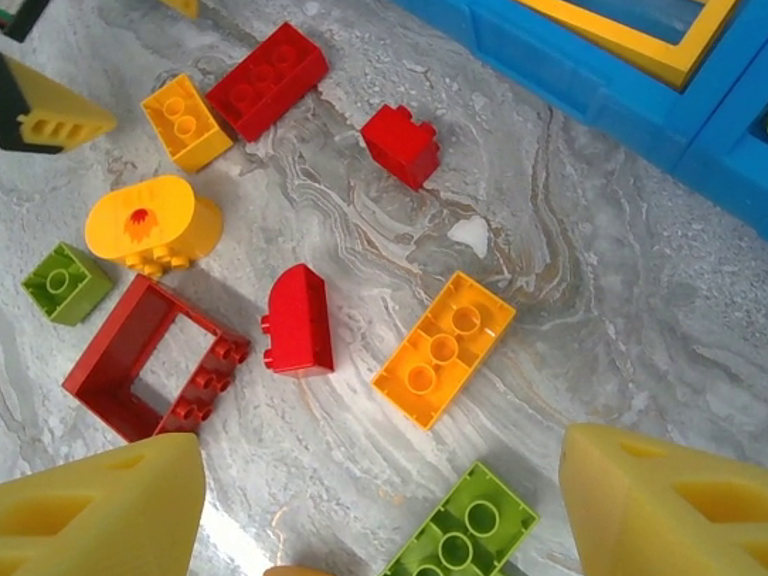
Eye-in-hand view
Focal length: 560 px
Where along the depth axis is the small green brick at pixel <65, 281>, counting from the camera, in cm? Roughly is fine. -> 30 centimetres
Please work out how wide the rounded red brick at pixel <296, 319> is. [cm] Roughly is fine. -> 3 centimetres
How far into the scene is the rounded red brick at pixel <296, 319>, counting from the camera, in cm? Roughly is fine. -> 25 centimetres
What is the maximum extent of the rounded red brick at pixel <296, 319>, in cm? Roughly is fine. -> 5 centimetres
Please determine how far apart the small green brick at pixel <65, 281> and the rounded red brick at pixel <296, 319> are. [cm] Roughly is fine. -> 14 centimetres
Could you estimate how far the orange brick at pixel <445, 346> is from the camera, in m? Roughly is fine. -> 0.24 metres
